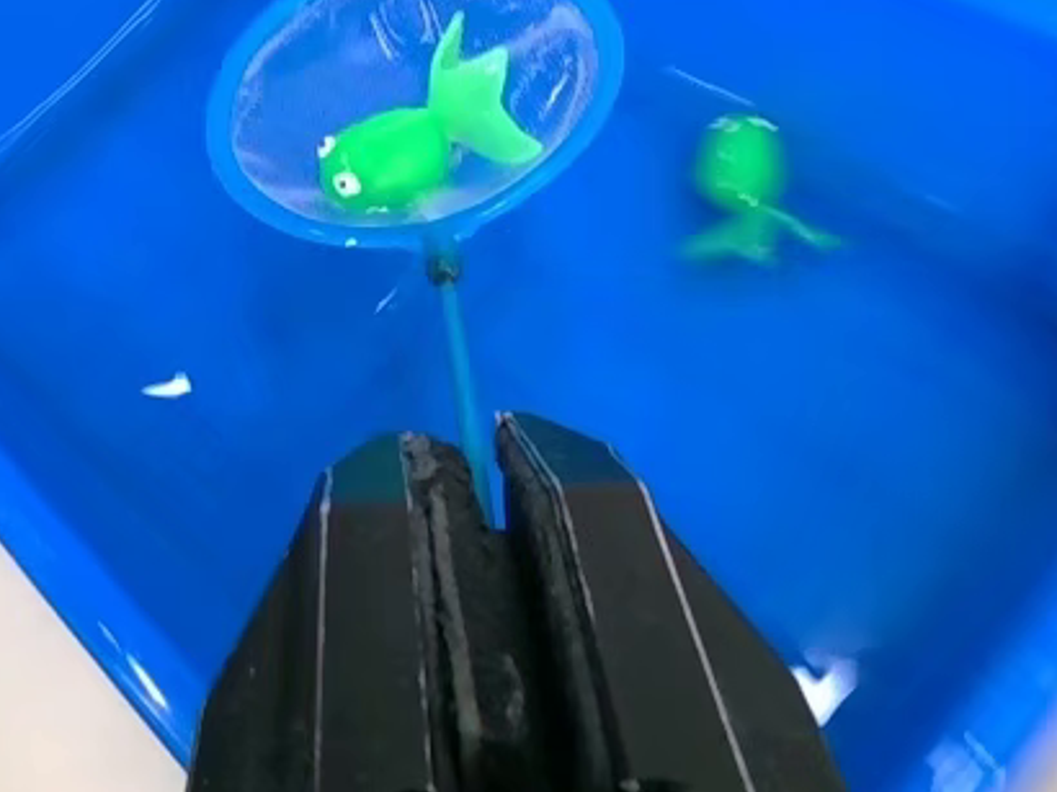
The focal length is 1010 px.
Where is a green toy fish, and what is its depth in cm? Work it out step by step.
Position in the image: (738, 166)
Edge pixels: (760, 261), (770, 122)
Span in the image = √((770 − 760)² + (261 − 122)²) = 139 px
Real span ≈ 3.1 cm
Depth = focal length × real span ÷ span in the image = 1010 × 3.1 ÷ 139 = 22.5 cm
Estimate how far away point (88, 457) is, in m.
0.244
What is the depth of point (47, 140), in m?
0.295
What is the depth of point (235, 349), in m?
0.247
